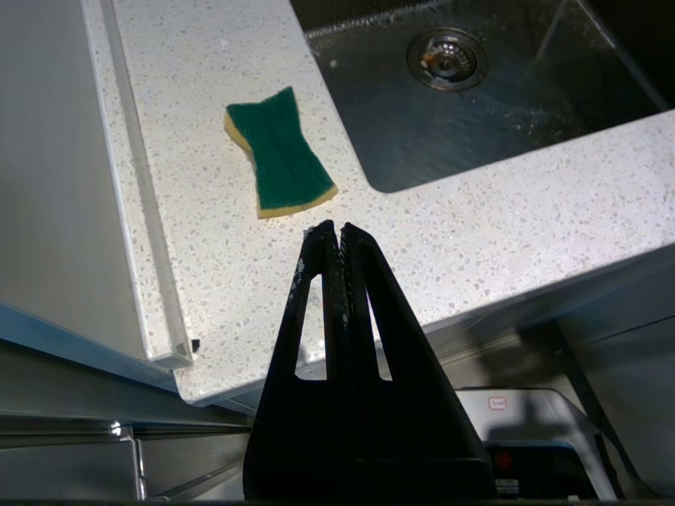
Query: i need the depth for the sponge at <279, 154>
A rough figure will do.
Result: 13 inches
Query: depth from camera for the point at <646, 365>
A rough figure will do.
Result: 31 inches
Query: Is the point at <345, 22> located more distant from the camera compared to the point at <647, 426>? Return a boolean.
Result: false
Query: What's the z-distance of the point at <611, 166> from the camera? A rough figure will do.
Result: 13 inches
